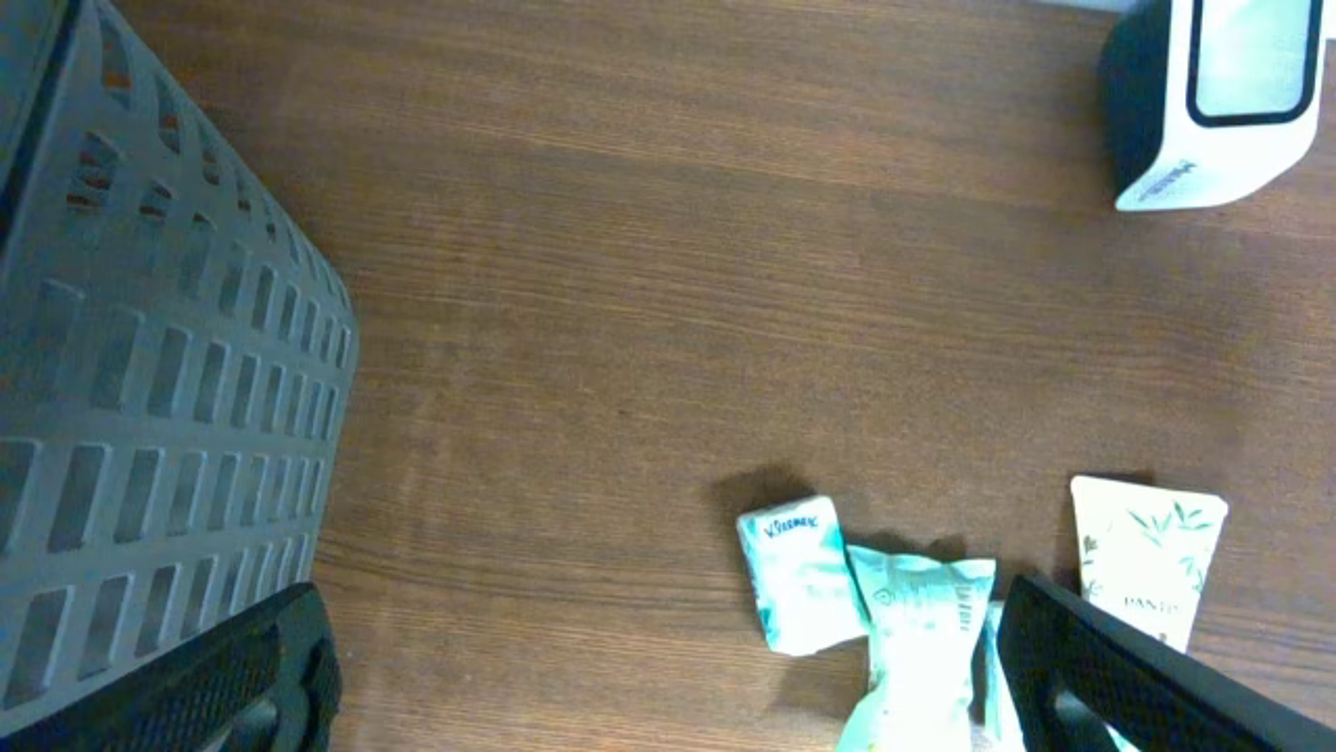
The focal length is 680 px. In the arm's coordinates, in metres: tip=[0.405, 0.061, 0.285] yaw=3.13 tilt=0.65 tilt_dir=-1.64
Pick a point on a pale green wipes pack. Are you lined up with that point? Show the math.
Pale green wipes pack: at (925, 596)
Spot straight below the gripper: (646, 536)
Offset right in the picture ≈ 0.146 m
Offset up in the picture ≈ -0.029 m
Picture right, in the arm's axes = (cos(yaw), sin(yaw)) = (cos(3.13), sin(3.13)) = (-1.000, 0.012)
Picture up, in the arm's axes = (-sin(yaw), cos(yaw)) = (-0.012, -1.000)
Move = offset right × picture right + offset up × picture up = 0.146 × (-1.000, 0.012) + (-0.029) × (-0.012, -1.000) = (-0.146, 0.031) m
Goal = tip + move = (0.405, 0.061) + (-0.146, 0.031) = (0.259, 0.092) m
Length of the move = √((-0.146)² + 0.031²) = 0.149 m
Lined up (within 0.02 m)? 0.149 ≥ 0.02, so no
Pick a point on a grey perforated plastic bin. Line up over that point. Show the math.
Grey perforated plastic bin: at (178, 326)
Spot straight below the gripper: (646, 536)
Offset right in the picture ≈ -0.147 m
Offset up in the picture ≈ 0.068 m
Picture right, in the arm's axes = (cos(yaw), sin(yaw)) = (cos(3.13), sin(3.13)) = (-1.000, 0.012)
Picture up, in the arm's axes = (-sin(yaw), cos(yaw)) = (-0.012, -1.000)
Move = offset right × picture right + offset up × picture up = -0.147 × (-1.000, 0.012) + 0.068 × (-0.012, -1.000) = (0.146, -0.070) m
Goal = tip + move = (0.405, 0.061) + (0.146, -0.070) = (0.551, -0.009) m
Length of the move = √(0.146² + (-0.070)²) = 0.162 m
Lined up before moving (within 0.02 m)? 0.162 ≥ 0.02, so no
